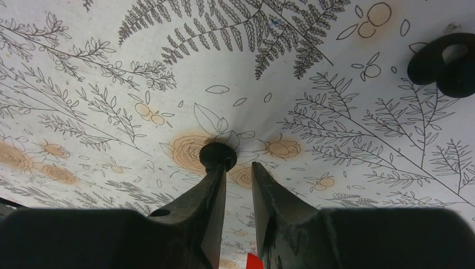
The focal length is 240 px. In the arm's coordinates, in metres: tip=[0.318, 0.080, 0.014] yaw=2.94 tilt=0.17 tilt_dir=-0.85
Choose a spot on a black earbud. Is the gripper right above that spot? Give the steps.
Black earbud: pixel (218, 155)
Where the gripper would land: (241, 153)
Error right in the picture: about -0.014 m
Error up in the picture: about 0.003 m
Picture right, in the arm's axes = (cos(yaw), sin(yaw)) = (cos(2.94), sin(2.94)) = (-0.980, 0.200)
Picture up, in the arm's axes = (-sin(yaw), cos(yaw)) = (-0.200, -0.980)
Move = error right * picture right + error up * picture up = -0.014 * (-0.980, 0.200) + 0.003 * (-0.200, -0.980) = (0.013, -0.006) m
Goal = tip + move = (0.318, 0.080) + (0.013, -0.006) = (0.331, 0.074) m
Distance to move = sqrt(0.013^2 + (-0.006)^2) = 0.014 m
Lined up (within 0.02 m)? 0.014 < 0.02, so yes
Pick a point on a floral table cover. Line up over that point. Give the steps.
Floral table cover: pixel (336, 84)
Where the gripper would land: (241, 153)
Error right in the picture: about 0.046 m
Error up in the picture: about 0.055 m
Picture right, in the arm's axes = (cos(yaw), sin(yaw)) = (cos(2.94), sin(2.94)) = (-0.980, 0.200)
Picture up, in the arm's axes = (-sin(yaw), cos(yaw)) = (-0.200, -0.980)
Move = error right * picture right + error up * picture up = 0.046 * (-0.980, 0.200) + 0.055 * (-0.200, -0.980) = (-0.056, -0.045) m
Goal = tip + move = (0.318, 0.080) + (-0.056, -0.045) = (0.262, 0.035) m
Distance to move = sqrt((-0.056)^2 + (-0.045)^2) = 0.072 m
Lined up already (within 0.02 m)? 0.072 >= 0.02, so no
